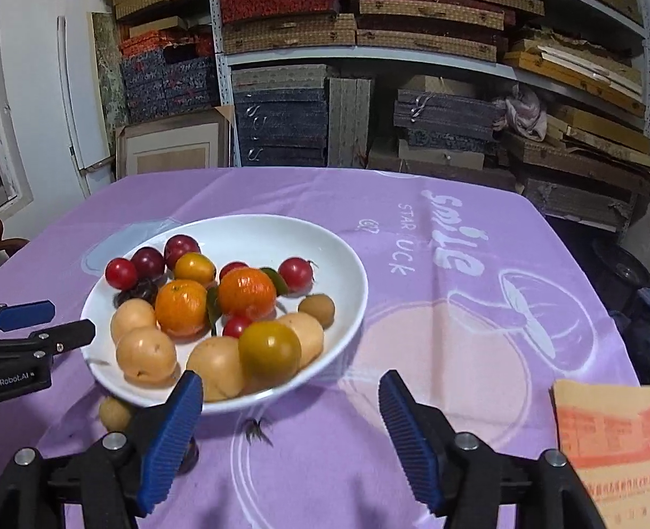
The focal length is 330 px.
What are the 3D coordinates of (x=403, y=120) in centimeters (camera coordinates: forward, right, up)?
(115.1, 30.9, 55.4)

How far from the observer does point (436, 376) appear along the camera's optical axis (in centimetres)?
22.8

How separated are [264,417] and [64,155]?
5.109 ft

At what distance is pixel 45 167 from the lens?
39.11 inches

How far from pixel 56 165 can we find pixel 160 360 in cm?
147.2

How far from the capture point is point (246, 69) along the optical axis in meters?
1.171

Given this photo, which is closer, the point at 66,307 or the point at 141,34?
the point at 66,307

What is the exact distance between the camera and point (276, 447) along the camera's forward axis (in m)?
0.181

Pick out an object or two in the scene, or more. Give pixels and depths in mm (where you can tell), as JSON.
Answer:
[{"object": "green-orange fruit", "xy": [269, 349], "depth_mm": 176}, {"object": "small dark stem", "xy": [257, 431], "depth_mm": 189}, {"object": "orange printed paper", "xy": [615, 472]}, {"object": "white plate", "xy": [337, 257], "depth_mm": 311}]

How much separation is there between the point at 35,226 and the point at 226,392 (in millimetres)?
1446

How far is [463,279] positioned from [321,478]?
0.251 meters

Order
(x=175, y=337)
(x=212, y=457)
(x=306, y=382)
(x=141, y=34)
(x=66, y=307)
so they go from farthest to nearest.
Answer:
(x=141, y=34)
(x=66, y=307)
(x=175, y=337)
(x=306, y=382)
(x=212, y=457)

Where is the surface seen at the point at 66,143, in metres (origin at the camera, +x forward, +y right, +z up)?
(1.073, -1.147, 0.594)

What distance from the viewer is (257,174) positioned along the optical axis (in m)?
0.624

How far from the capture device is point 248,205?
490mm

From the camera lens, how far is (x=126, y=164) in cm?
133.2

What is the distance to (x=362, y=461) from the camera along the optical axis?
174 millimetres

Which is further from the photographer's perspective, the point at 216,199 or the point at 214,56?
the point at 214,56
